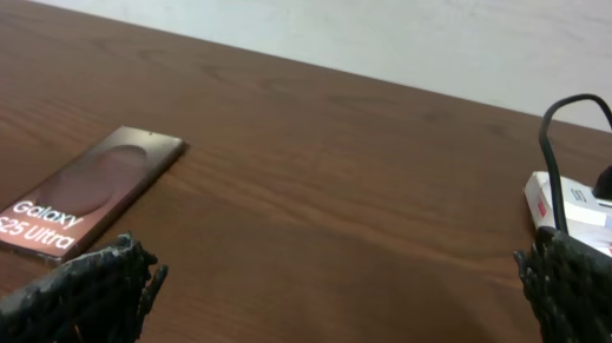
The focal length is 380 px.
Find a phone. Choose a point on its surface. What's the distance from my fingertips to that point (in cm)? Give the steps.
Where the fingertips would meet: at (327, 269), depth ≈ 9.5 cm
Phone: at (57, 218), depth ≈ 28.1 cm
Ahead = object depth - fingertip depth = 28.1 - 9.5 = 18.6 cm
Right of the fingertips ≈ -20.1 cm
Down from the fingertips ≈ 3.2 cm
Straight-line distance = sqrt(ahead^2 + right^2 + down^2) = sqrt(18.6^2 + (-20.1)^2 + 3.2^2) = 27.6 cm
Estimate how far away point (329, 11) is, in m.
0.575
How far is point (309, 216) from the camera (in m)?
0.331
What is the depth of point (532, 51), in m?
0.532
